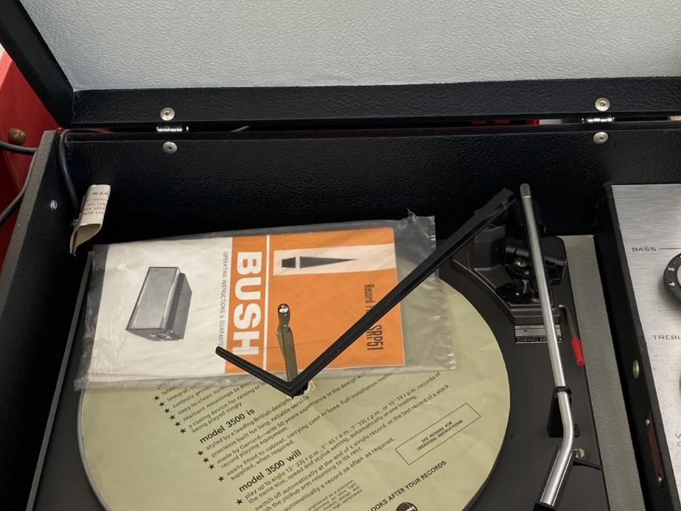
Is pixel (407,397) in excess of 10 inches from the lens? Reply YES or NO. YES
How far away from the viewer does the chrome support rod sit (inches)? Approximately 35 inches
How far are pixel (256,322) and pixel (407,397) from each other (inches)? Approximately 4 inches
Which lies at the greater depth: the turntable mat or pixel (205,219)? Pixel (205,219)
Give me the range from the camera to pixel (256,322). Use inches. Approximately 38 inches
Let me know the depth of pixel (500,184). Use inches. Approximately 40 inches
